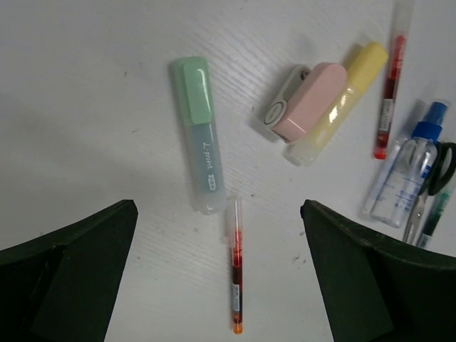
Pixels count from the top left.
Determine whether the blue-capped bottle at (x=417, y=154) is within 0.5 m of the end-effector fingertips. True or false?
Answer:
true
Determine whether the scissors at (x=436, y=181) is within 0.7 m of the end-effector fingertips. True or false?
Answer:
true
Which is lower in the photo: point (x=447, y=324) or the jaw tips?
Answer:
point (x=447, y=324)
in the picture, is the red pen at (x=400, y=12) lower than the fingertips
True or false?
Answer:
false
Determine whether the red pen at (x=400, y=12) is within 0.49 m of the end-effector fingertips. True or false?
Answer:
true
